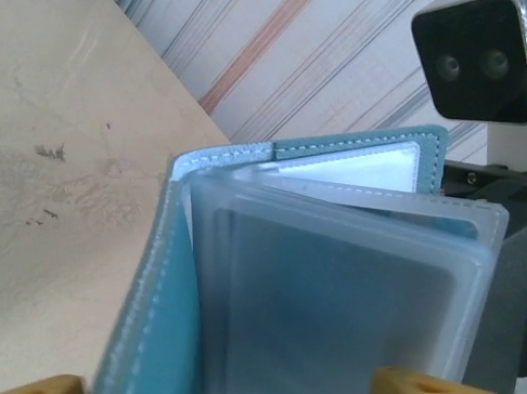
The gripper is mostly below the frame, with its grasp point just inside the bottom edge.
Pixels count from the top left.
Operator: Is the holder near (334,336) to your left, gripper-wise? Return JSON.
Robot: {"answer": false}
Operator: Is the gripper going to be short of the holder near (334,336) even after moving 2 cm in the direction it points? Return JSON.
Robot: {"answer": false}
